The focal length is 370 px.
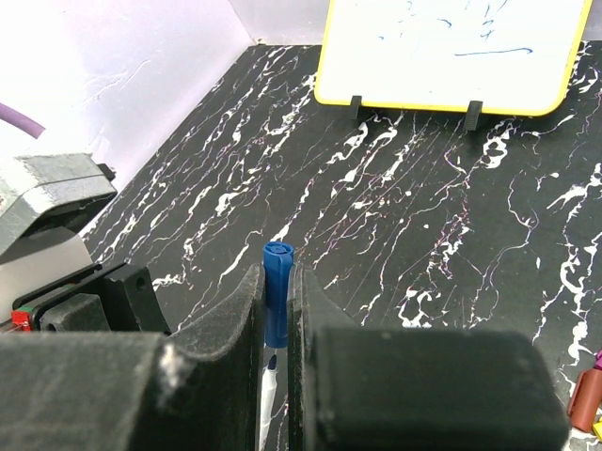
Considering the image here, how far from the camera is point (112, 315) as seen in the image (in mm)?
184

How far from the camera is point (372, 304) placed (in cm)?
35.2

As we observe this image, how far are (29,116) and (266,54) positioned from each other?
424 millimetres

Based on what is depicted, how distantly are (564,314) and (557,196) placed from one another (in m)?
0.112

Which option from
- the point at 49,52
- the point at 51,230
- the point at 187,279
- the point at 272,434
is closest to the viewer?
the point at 51,230

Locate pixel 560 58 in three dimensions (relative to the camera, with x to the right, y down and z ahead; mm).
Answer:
(247, -163, 349)

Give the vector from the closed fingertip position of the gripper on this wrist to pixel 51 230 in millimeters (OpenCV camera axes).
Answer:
(-98, -16, 6)

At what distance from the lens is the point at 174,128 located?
72.1 cm

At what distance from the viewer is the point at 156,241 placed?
0.547m

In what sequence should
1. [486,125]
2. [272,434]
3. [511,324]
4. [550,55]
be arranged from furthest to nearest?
1. [486,125]
2. [550,55]
3. [272,434]
4. [511,324]

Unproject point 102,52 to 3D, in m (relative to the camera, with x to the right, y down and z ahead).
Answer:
(-0.333, -0.296, 0.613)

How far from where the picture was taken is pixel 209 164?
597mm

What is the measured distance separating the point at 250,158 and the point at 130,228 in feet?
0.754

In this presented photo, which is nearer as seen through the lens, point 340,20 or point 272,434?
point 272,434

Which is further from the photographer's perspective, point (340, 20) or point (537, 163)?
point (340, 20)

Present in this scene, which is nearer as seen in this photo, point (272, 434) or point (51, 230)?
point (51, 230)

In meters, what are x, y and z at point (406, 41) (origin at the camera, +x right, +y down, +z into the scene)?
(0.126, -0.225, 0.440)

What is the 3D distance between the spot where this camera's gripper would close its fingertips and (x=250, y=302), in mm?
52

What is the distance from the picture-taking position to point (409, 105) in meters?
0.437

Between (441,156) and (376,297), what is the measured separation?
17.9 cm

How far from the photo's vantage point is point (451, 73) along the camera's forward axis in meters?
0.408

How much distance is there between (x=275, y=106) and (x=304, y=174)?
0.183 m

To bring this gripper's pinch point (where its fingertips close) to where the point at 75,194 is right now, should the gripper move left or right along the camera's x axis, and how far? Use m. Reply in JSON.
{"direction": "left", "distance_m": 0.079}

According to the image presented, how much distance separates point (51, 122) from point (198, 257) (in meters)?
0.356

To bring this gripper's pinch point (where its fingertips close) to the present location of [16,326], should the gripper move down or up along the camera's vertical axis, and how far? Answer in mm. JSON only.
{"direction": "down", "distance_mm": 22}

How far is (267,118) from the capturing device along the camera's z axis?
601mm

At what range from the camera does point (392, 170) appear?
43.1 cm
